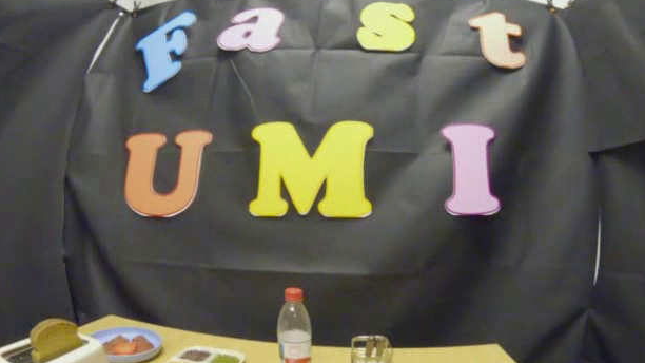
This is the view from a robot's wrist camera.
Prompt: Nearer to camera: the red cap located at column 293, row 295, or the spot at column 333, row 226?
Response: red cap located at column 293, row 295

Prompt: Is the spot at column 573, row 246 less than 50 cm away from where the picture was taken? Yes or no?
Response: no

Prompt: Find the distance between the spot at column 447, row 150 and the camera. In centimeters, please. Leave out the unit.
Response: 95.7

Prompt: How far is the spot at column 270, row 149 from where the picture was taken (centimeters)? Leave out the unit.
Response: 103.2

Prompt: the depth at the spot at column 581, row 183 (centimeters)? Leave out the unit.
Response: 82.2

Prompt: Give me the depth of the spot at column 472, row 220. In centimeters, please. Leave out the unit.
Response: 91.0

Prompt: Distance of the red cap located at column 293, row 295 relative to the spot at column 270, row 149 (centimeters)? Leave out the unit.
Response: 58.6

